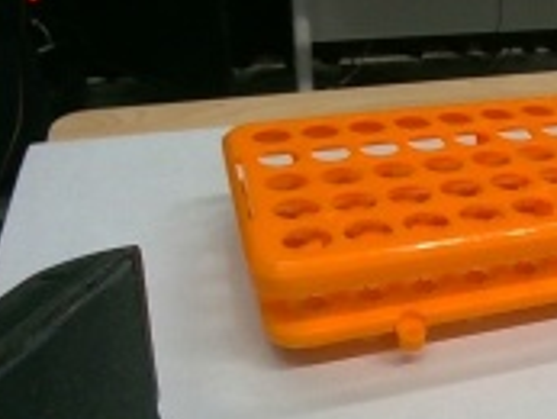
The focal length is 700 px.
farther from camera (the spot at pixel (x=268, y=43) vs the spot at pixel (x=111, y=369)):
The spot at pixel (x=268, y=43).
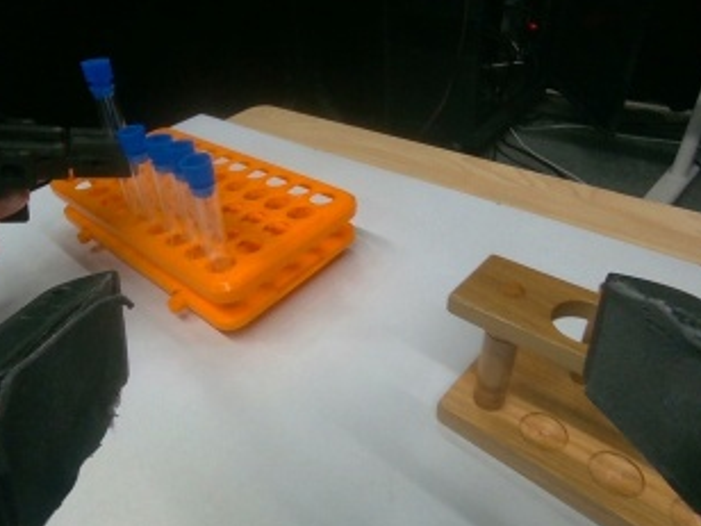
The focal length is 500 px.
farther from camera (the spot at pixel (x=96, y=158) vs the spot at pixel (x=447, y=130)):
The spot at pixel (x=447, y=130).
